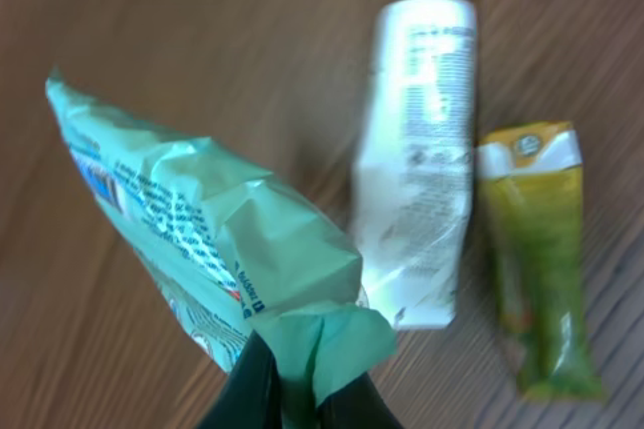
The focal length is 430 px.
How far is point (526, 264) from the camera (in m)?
0.208
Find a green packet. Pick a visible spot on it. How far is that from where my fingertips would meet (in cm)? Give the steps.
Where the fingertips would meet: pixel (298, 346), depth ≈ 9.5 cm
Green packet: pixel (530, 156), depth ≈ 20.4 cm
Forward = object depth − fingertip depth = 20.4 − 9.5 = 10.9 cm
Right of the fingertips ≈ 11.0 cm
Down from the fingertips ≈ -4.9 cm
Total distance = √(forward² + right² + down²) = √(10.9² + 11.0² + (-4.9)²) = 16.2 cm
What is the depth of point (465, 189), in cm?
23.9
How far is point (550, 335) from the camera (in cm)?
20.0
